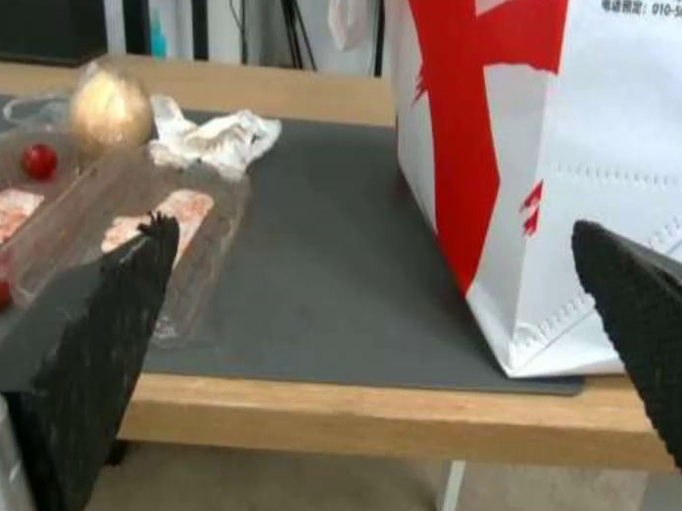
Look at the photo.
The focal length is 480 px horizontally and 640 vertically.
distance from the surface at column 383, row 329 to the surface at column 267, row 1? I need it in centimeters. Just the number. 261.4
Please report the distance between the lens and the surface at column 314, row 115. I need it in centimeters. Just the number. 65.9
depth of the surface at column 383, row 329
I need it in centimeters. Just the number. 30.5
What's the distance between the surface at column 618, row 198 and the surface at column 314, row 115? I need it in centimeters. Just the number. 46.5
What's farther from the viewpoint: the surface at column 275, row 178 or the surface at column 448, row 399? surface at column 275, row 178
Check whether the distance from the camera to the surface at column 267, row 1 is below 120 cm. No
